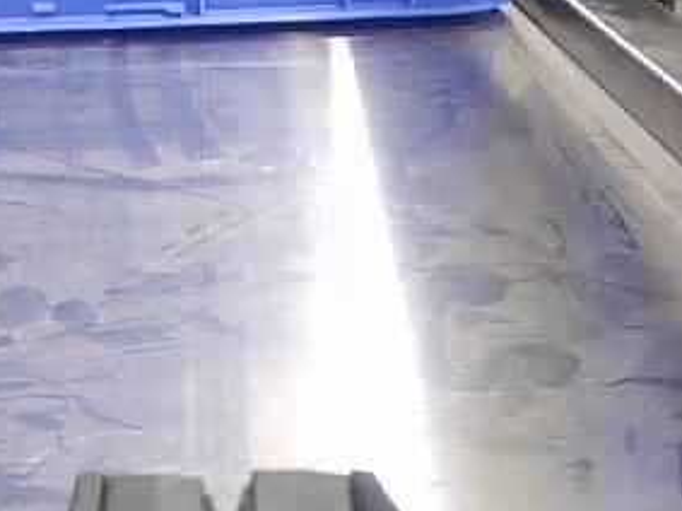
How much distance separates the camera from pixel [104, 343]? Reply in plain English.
From where the picture was taken, pixel [104, 343] is about 11.6 in away.
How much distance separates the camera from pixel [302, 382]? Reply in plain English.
From where the picture was taken, pixel [302, 382] is about 11.0 in away.
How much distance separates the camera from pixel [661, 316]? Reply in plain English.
From where the picture was taken, pixel [661, 316] is about 12.2 in away.
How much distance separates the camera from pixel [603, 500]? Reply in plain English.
From where the picture was taken, pixel [603, 500] is about 9.5 in away.
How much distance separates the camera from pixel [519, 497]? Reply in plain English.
From where the picture was taken, pixel [519, 497] is about 9.5 in away.
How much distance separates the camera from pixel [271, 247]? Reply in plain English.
From where the picture was taken, pixel [271, 247] is about 13.7 in away.
